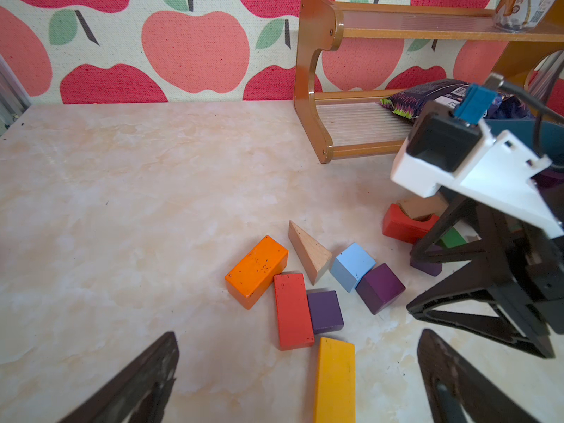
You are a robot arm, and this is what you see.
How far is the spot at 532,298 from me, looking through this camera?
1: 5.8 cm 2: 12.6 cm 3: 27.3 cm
2
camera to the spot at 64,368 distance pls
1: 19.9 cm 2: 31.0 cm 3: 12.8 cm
1
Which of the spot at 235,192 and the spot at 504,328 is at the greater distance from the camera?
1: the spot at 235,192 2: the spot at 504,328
1
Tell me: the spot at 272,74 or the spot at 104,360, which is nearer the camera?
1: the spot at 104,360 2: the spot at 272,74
1
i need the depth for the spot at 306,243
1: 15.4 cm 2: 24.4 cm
2
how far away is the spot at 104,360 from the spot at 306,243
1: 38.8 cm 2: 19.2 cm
2
